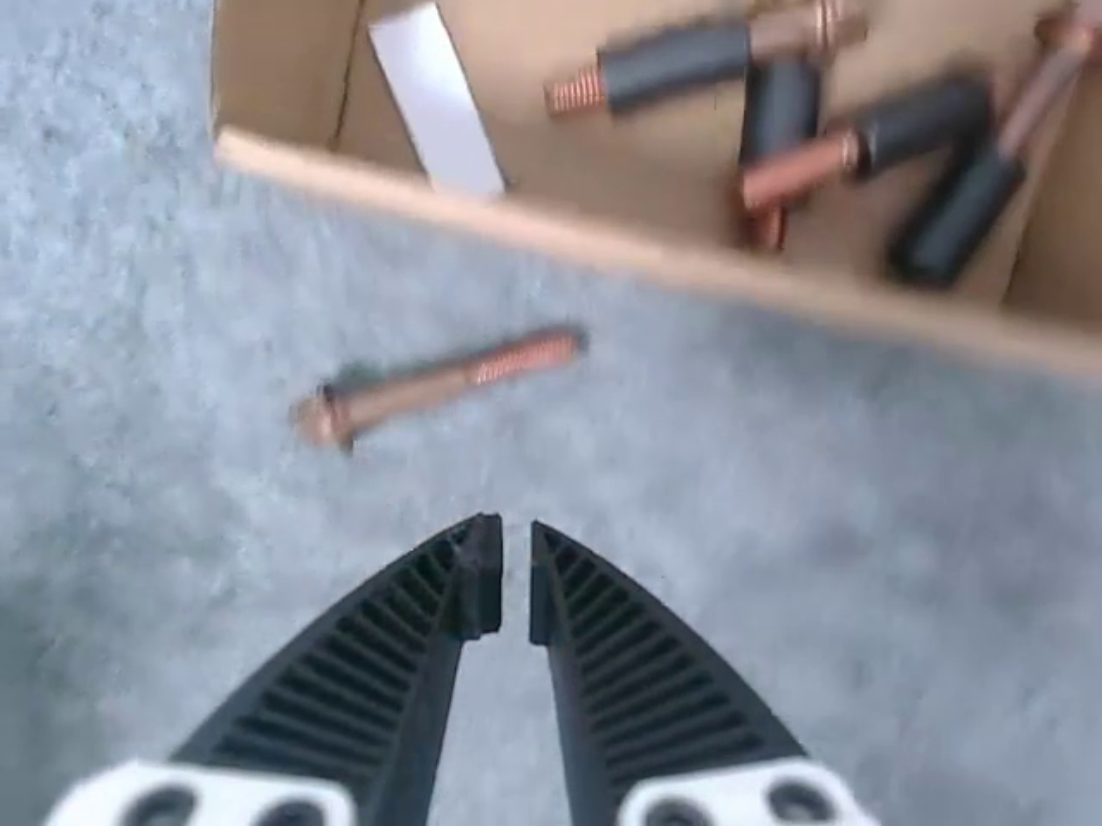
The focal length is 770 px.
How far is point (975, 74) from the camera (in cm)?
18.9
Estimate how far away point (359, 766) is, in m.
0.081
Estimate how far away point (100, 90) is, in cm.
19.7
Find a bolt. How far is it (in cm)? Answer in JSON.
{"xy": [439, 384], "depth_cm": 20.0}
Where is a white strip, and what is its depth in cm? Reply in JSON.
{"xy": [433, 95], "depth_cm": 19.8}
